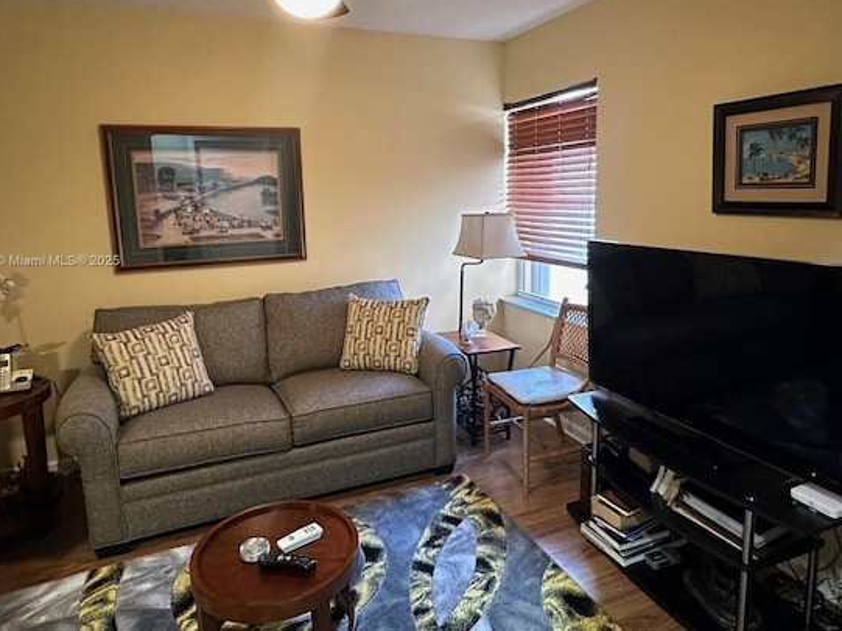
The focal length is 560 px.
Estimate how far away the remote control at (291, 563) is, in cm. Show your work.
Edge pixels: (259, 560), (317, 566)
True size across the line of sight ≈ 17.9 cm
Size in the image = √((317 − 259)² + (566 − 560)²) = 58 px
Distance from the camera = focal length × true size / size in the image = 560 × 17.9 / 58 = 172.8 cm
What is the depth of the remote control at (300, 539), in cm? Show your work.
Edge pixels: (278, 549), (322, 527)
True size across the line of sight ≈ 16.2 cm
Size in the image = √((322 − 278)² + (549 − 527)²) = 49 px
Distance from the camera = focal length × true size / size in the image = 560 × 16.2 / 49 = 185.1 cm
